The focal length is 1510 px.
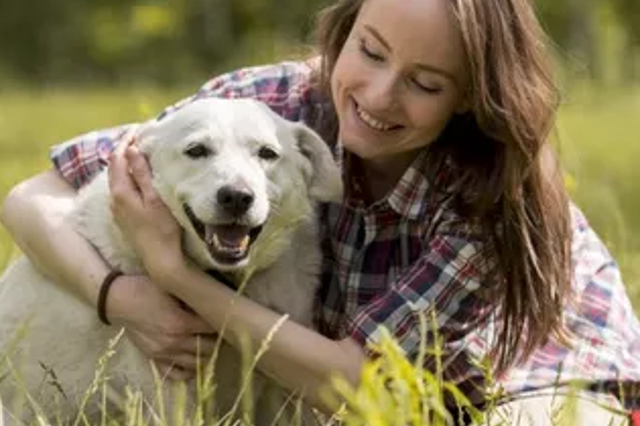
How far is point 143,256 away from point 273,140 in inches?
15.0

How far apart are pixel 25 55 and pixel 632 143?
16066 millimetres

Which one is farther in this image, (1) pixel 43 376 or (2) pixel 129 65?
(2) pixel 129 65

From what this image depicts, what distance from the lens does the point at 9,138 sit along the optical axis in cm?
916

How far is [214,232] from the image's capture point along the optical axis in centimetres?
322

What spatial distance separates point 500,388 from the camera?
300 cm

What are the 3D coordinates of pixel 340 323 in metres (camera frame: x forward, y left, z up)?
(3.53, -0.05, -0.26)

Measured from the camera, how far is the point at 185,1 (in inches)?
873

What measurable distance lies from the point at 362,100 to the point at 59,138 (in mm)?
6107

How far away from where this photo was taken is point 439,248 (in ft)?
10.7

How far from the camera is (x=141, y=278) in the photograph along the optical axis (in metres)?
3.32

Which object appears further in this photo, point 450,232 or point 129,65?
point 129,65

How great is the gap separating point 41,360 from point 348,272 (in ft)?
2.42

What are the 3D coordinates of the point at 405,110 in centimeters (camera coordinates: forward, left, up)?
(324, -18, 22)

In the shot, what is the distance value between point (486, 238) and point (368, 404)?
134 cm

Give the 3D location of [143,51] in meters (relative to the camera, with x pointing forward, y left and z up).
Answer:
(21.92, 2.59, 2.37)

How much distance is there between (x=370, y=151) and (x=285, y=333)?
453 millimetres

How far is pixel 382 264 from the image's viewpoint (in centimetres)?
351

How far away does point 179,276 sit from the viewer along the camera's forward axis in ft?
10.6

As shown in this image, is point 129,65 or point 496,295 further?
point 129,65

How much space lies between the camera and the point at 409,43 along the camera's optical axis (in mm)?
3195
